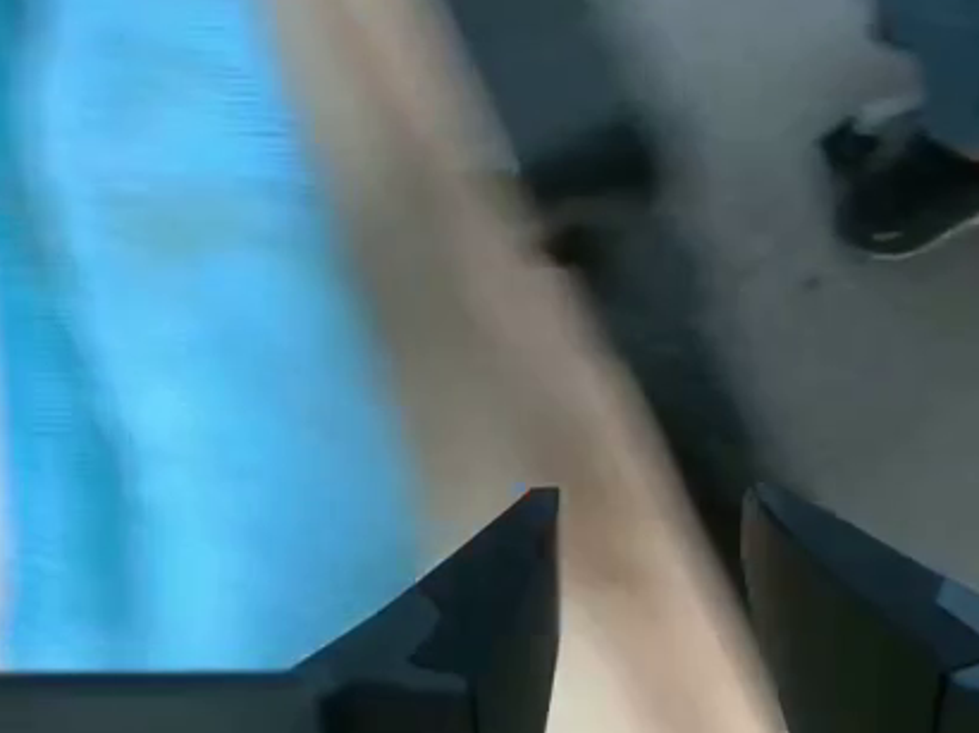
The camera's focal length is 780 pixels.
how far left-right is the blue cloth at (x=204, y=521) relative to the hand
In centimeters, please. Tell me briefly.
Something like 8.7 centimetres to the left.

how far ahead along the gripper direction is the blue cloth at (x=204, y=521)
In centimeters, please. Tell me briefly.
It's 4.3 centimetres.

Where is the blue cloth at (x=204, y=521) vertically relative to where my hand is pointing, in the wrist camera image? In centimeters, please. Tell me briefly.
Approximately 2.5 centimetres down.

